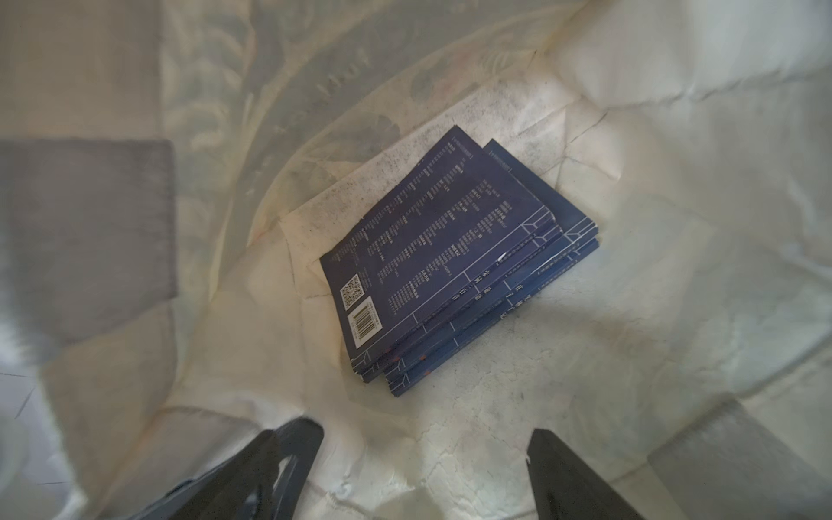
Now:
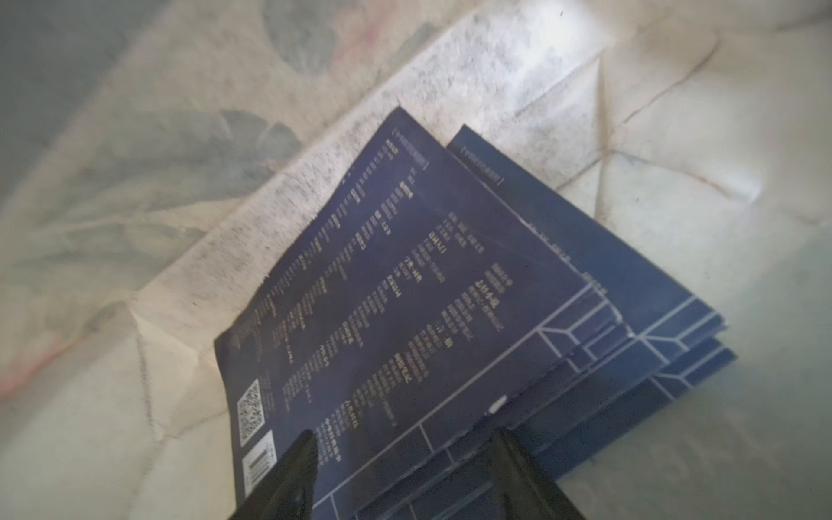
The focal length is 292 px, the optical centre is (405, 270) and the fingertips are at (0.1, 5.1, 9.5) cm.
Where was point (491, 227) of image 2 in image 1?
[503, 185]
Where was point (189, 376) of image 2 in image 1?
[304, 274]
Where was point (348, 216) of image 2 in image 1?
[421, 183]
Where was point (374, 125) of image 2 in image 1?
[438, 132]
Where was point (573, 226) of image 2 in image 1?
[543, 191]
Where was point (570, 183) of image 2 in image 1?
[544, 173]
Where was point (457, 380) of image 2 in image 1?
[483, 251]
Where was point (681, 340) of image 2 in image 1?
[579, 233]
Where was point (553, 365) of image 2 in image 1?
[527, 239]
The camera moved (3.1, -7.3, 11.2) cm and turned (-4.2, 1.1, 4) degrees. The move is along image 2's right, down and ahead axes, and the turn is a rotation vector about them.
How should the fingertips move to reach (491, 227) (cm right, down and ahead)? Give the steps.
Same point in image 1: (503, 185)
Lens distortion: small, but non-square pixels can throw off triangulation
Estimated depth ≈ 10.7 cm
Right of the camera = (x − centre x) × depth ÷ focal length = (491 − 405) × 10.7 ÷ 292 = 3.2 cm
Down from the camera = (y − centre y) × depth ÷ focal length = (227 − 270) × 10.7 ÷ 292 = -1.6 cm
Offset = (right, down, depth) − fingertips = (3.2, -1.6, 10.7) − (0.1, 5.1, 9.5) = (3.1, -6.7, 1.2) cm
Between the fingers? no
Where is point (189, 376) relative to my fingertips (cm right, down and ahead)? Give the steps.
Same point in image 1: (304, 274)
Lens distortion: small
With the camera's turn undone = (304, 274) rotated by (4.2, -1.1, -4) degrees = (297, 260)
Parallax in y = 260 − 376 = -116 px
Pixels from centre = 260 − 270 = -10 px
Depth = (focal length × move down − pixels from centre × move ahead) ÷ parallax = (292 × (-7.3) − (-10) × 11.2) ÷ (-116) = (-2131.6 − (-112)) ÷ (-116) = -2019.6 ÷ (-116) = 17.4 cm
Right of the camera ≈ -12.9 cm
Down from the camera ≈ 5.9 cm
Offset = (right, down, depth) − fingertips = (-12.9, 5.9, 17.4) − (0.1, 5.1, 9.5) = (-13.0, 0.8, 7.9) cm
Between the fingers? no
